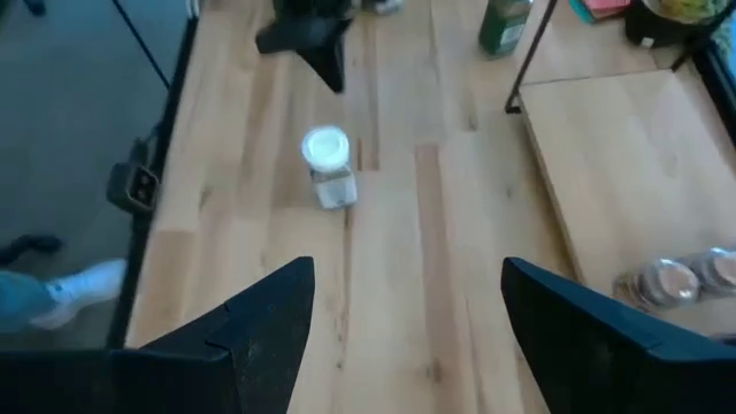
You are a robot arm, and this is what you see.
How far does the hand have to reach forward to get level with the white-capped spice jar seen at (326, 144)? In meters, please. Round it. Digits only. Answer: 0.26
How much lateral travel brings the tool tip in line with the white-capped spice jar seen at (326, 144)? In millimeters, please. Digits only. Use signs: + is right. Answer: -58
